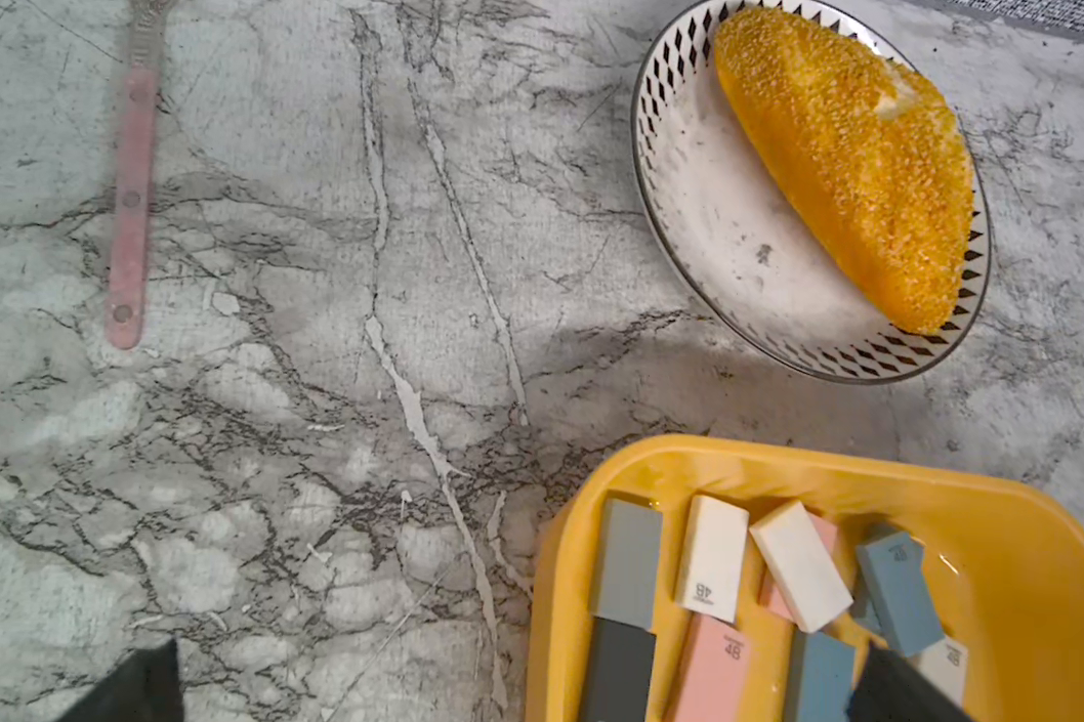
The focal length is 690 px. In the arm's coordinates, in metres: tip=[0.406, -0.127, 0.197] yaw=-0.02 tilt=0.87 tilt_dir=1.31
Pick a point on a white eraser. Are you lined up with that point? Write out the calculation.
White eraser: at (714, 525)
Spot straight below the gripper: (368, 612)
Error right in the picture: about 0.138 m
Error up in the picture: about 0.030 m
Picture right, in the arm's axes = (cos(yaw), sin(yaw)) = (cos(-0.02), sin(-0.02)) = (1.000, -0.020)
Picture up, in the arm's axes = (-sin(yaw), cos(yaw)) = (0.020, 1.000)
Move = error right * picture right + error up * picture up = 0.138 * (1.000, -0.020) + 0.030 * (0.020, 1.000) = (0.139, 0.027) m
Goal = tip + move = (0.406, -0.127) + (0.139, 0.027) = (0.545, -0.100) m
Distance to move = sqrt(0.139^2 + 0.027^2) = 0.142 m
Lined up (within 0.02 m)? 0.142 >= 0.02, so no
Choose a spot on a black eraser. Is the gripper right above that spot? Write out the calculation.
Black eraser: at (612, 718)
Spot straight below the gripper: (368, 612)
Error right in the picture: about 0.090 m
Error up in the picture: about -0.034 m
Picture right, in the arm's axes = (cos(yaw), sin(yaw)) = (cos(-0.02), sin(-0.02)) = (1.000, -0.020)
Picture up, in the arm's axes = (-sin(yaw), cos(yaw)) = (0.020, 1.000)
Move = error right * picture right + error up * picture up = 0.090 * (1.000, -0.020) + (-0.034) * (0.020, 1.000) = (0.089, -0.036) m
Goal = tip + move = (0.406, -0.127) + (0.089, -0.036) = (0.495, -0.163) m
Distance to move = sqrt(0.089^2 + (-0.036)^2) = 0.096 m
Lined up (within 0.02 m)? 0.096 >= 0.02, so no
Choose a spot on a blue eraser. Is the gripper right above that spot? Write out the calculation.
Blue eraser: at (809, 679)
Spot straight below the gripper: (368, 612)
Error right in the picture: about 0.035 m
Error up in the picture: about 0.001 m
Picture right, in the arm's axes = (cos(yaw), sin(yaw)) = (cos(-0.02), sin(-0.02)) = (1.000, -0.020)
Picture up, in the arm's axes = (-sin(yaw), cos(yaw)) = (0.020, 1.000)
Move = error right * picture right + error up * picture up = 0.035 * (1.000, -0.020) + 0.001 * (0.020, 1.000) = (0.035, 0.000) m
Goal = tip + move = (0.406, -0.127) + (0.035, 0.000) = (0.441, -0.127) m
Distance to move = sqrt(0.035^2 + 0.000^2) = 0.035 m
Lined up (within 0.02 m)? 0.035 >= 0.02, so no
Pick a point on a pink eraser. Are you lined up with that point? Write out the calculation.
Pink eraser: at (714, 671)
Spot straight below the gripper: (368, 612)
Error right in the picture: about 0.135 m
Error up in the picture: about -0.021 m
Picture right, in the arm's axes = (cos(yaw), sin(yaw)) = (cos(-0.02), sin(-0.02)) = (1.000, -0.020)
Picture up, in the arm's axes = (-sin(yaw), cos(yaw)) = (0.020, 1.000)
Move = error right * picture right + error up * picture up = 0.135 * (1.000, -0.020) + (-0.021) * (0.020, 1.000) = (0.135, -0.024) m
Goal = tip + move = (0.406, -0.127) + (0.135, -0.024) = (0.541, -0.151) m
Distance to move = sqrt(0.135^2 + (-0.024)^2) = 0.137 m
Lined up (within 0.02 m)? 0.137 >= 0.02, so no
